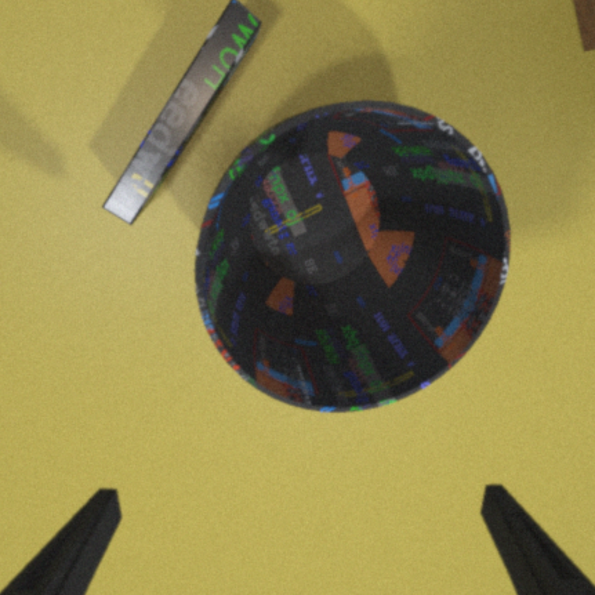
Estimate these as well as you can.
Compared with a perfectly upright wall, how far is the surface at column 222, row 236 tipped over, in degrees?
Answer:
15°
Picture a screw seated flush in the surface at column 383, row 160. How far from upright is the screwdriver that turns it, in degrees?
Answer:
68°
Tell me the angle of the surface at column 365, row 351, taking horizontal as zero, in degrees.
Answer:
83°
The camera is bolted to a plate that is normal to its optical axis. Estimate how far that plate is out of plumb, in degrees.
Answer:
66°
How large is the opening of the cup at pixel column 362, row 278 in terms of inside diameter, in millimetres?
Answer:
84 millimetres
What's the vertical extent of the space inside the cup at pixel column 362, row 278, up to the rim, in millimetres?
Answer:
69 millimetres
